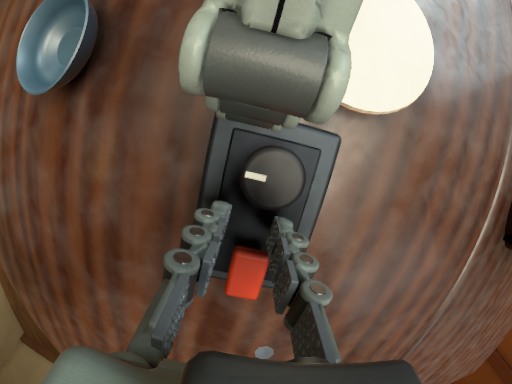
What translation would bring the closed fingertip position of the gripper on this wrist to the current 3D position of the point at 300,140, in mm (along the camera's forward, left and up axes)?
(22, -38, 67)

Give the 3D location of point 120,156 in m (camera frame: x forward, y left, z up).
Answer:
(0.199, 0.131, 0.034)

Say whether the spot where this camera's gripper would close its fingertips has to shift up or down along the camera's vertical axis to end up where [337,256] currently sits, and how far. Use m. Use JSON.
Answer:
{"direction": "down", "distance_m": 0.040}

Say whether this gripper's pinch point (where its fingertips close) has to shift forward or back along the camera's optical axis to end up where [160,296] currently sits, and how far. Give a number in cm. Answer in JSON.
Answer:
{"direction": "back", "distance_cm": 7.5}

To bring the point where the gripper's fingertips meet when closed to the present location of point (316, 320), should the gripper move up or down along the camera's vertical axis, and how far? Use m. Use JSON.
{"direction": "down", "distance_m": 0.018}

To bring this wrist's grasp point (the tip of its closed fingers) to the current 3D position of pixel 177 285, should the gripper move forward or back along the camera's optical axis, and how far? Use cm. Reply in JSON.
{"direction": "back", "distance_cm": 7.3}

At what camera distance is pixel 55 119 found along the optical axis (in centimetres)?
18.5

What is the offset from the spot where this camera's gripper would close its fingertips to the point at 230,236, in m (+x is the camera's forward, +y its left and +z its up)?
(0.037, 0.016, -0.007)

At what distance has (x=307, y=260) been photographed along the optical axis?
0.113 m

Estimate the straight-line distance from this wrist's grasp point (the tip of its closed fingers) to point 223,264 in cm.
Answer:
6.0

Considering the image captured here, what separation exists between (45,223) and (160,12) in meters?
0.289

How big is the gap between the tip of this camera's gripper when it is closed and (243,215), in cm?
3.4

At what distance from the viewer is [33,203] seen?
0.700ft

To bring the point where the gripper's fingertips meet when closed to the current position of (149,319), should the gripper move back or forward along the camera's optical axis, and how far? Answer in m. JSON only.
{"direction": "back", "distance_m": 0.086}

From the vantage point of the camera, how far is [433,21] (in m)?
0.156

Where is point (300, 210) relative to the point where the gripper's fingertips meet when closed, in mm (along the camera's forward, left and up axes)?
(31, -39, 14)

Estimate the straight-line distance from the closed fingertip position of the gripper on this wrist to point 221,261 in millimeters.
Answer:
58

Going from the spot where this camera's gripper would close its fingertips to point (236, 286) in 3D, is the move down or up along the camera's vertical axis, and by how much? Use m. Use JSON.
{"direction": "down", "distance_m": 0.045}

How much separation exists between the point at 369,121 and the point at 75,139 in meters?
0.295

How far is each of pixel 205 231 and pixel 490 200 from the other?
1.259 ft
